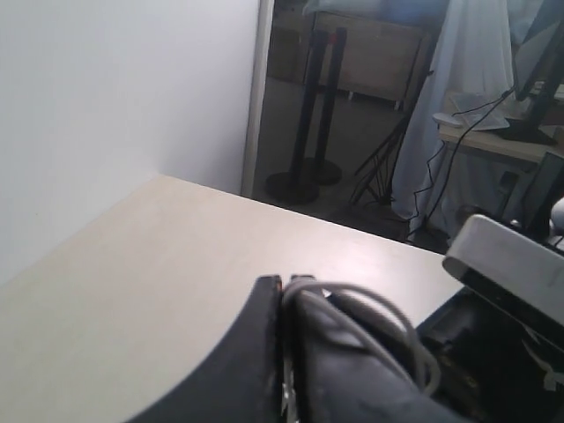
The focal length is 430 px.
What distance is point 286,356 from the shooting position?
109mm

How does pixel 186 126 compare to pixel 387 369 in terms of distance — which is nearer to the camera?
pixel 387 369

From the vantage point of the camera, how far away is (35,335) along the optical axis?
574 millimetres

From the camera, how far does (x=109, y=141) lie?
794mm

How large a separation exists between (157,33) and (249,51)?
0.546 metres

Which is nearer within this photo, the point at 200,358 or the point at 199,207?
the point at 200,358

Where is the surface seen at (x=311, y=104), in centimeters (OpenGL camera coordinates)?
(18.2, 51.4, -254.8)

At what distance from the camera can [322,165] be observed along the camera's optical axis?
284.5 cm

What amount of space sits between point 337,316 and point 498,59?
2069mm

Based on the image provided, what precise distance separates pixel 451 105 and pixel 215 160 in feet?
3.601

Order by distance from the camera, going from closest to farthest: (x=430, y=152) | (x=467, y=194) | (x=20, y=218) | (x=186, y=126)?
(x=20, y=218), (x=186, y=126), (x=430, y=152), (x=467, y=194)

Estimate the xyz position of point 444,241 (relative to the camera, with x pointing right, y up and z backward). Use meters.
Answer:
(0.792, -0.242, -2.104)

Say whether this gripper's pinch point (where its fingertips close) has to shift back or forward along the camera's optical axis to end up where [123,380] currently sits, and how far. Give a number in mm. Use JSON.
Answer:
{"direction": "forward", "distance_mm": 412}

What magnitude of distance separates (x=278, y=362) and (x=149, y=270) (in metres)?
0.664

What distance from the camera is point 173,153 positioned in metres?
1.042

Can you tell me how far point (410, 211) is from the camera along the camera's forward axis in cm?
228.8

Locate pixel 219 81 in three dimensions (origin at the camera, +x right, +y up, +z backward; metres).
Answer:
(-0.167, 0.304, -1.196)

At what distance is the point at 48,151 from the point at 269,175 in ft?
6.635

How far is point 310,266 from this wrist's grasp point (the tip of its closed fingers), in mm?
662

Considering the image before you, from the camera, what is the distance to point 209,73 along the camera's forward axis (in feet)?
3.666

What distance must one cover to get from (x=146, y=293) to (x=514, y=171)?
5.106ft

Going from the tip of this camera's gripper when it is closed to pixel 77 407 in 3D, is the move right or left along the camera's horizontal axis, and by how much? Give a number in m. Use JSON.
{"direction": "left", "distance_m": 0.231}

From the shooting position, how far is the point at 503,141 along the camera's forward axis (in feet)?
5.106

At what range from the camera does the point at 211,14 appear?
1048mm

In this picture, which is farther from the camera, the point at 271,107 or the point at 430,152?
the point at 271,107

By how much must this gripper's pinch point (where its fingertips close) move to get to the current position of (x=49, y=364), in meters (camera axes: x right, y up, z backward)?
(-0.285, -0.180, -0.419)

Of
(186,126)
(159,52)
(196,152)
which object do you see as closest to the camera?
(159,52)
